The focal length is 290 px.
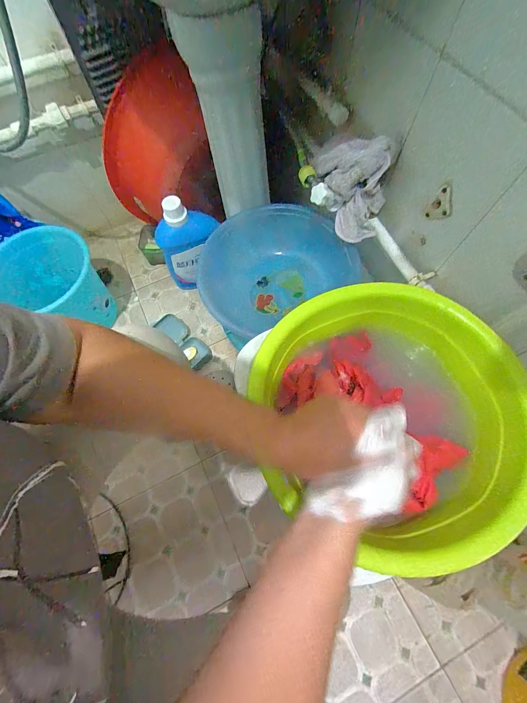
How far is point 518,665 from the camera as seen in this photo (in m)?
0.58

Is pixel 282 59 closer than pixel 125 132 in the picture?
Yes

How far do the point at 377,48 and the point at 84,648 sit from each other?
37.07 inches

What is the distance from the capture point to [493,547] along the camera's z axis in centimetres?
29.0

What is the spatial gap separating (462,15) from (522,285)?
345mm

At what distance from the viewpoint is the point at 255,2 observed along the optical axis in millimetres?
417

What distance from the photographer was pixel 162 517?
726 millimetres

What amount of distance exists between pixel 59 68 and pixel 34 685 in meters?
1.02

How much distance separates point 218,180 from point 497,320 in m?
0.81

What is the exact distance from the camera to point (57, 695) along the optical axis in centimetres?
18.6

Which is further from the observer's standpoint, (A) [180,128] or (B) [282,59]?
(A) [180,128]

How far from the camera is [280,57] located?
54.9 centimetres

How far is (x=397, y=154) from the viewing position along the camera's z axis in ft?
1.66

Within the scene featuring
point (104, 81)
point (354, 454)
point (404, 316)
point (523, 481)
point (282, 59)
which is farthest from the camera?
point (104, 81)

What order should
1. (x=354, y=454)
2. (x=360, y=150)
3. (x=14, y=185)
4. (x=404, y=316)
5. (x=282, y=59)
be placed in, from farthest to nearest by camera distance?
(x=14, y=185)
(x=282, y=59)
(x=360, y=150)
(x=404, y=316)
(x=354, y=454)

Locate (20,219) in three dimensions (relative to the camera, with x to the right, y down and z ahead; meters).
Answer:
(-0.633, -0.343, 0.760)

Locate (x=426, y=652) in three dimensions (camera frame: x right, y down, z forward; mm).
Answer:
(340, 629, 609)

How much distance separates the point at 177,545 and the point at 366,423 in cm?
68.4

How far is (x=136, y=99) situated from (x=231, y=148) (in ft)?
0.77

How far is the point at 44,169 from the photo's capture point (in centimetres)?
85.5

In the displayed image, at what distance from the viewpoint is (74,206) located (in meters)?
0.95

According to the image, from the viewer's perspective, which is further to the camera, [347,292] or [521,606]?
[521,606]

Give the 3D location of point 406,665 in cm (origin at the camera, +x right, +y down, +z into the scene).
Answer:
(29.6, 65.1, 60.5)
